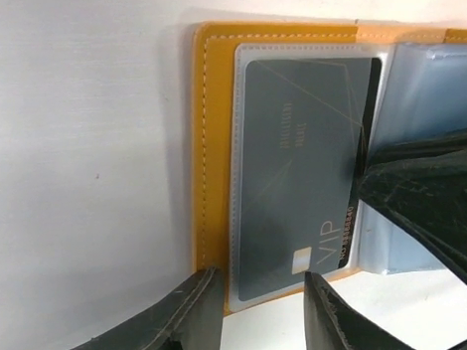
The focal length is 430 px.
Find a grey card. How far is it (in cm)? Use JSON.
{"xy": [308, 95], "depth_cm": 13.9}
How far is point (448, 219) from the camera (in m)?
0.139
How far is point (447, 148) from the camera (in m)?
0.152
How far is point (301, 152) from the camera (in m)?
0.147
